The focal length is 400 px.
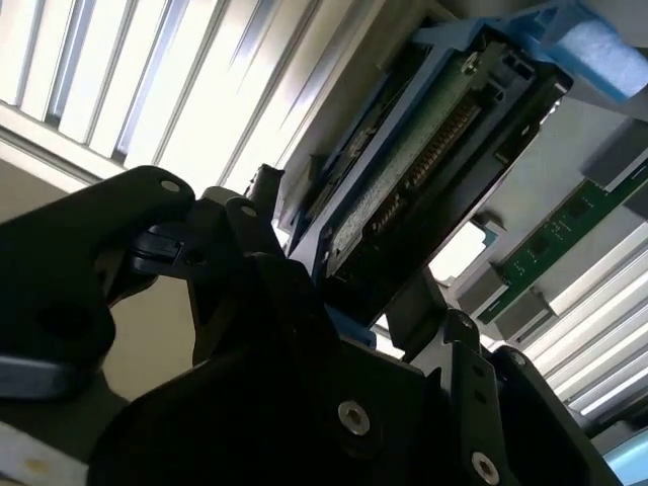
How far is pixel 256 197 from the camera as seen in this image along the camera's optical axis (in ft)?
0.412

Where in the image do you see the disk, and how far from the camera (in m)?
(425, 161), 0.087 m

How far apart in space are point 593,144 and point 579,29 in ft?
0.647

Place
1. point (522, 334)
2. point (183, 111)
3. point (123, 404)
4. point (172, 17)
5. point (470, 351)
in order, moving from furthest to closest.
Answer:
point (522, 334) > point (183, 111) > point (172, 17) > point (470, 351) > point (123, 404)

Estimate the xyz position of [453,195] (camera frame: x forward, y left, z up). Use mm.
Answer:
(86, -28, 10)

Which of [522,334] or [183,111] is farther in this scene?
[522,334]

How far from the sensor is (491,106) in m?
0.078

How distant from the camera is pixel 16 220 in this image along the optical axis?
71 mm

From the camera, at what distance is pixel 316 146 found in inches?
8.95

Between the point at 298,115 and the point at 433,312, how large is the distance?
148 millimetres

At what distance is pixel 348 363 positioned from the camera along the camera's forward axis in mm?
76

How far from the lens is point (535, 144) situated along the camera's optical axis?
224 mm

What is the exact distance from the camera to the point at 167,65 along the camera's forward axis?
0.717ft

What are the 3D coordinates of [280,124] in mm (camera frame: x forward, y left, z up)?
(231, 24, 68)

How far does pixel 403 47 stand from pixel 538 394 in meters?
0.150

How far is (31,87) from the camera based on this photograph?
0.228 meters

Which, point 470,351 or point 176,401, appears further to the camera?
point 470,351

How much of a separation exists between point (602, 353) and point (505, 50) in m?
0.325
